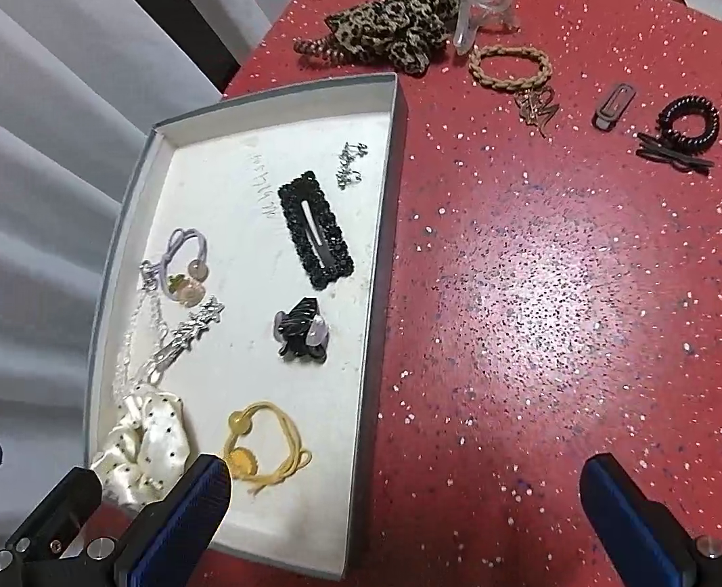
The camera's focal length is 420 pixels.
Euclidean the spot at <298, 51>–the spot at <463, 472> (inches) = 13
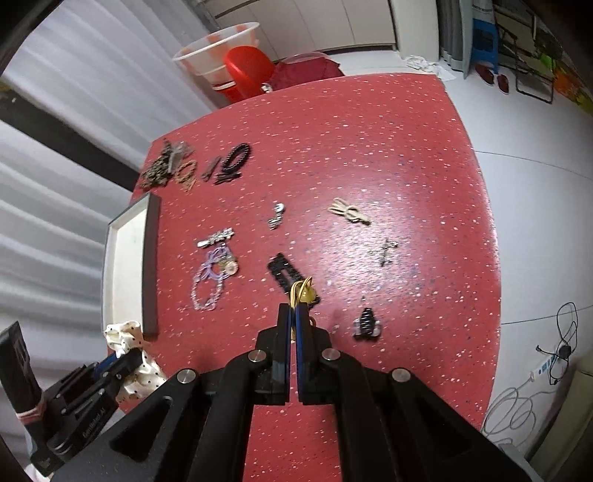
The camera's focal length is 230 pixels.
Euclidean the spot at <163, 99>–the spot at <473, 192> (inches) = 44
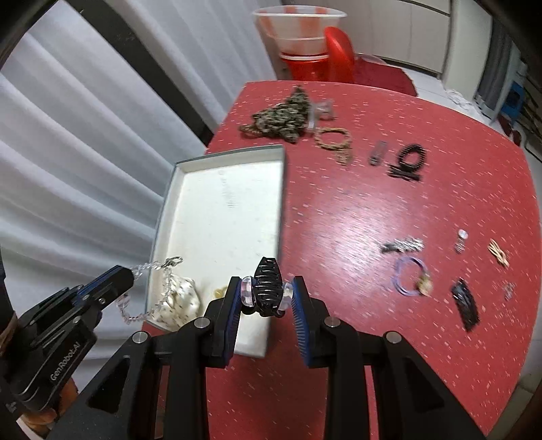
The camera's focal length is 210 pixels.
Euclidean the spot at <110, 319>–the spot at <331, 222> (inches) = 23
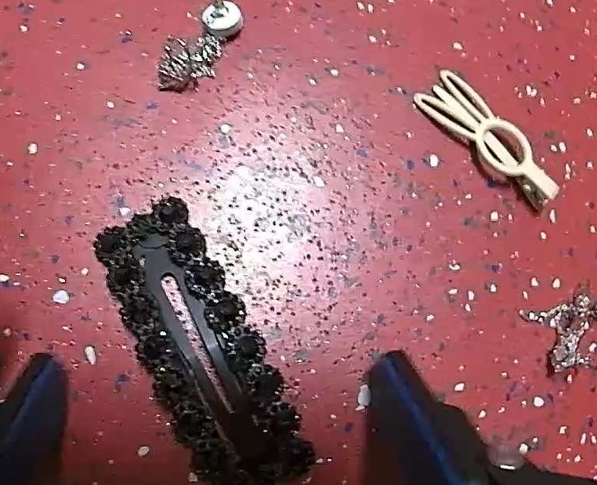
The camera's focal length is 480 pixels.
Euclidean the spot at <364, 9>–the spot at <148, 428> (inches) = 6
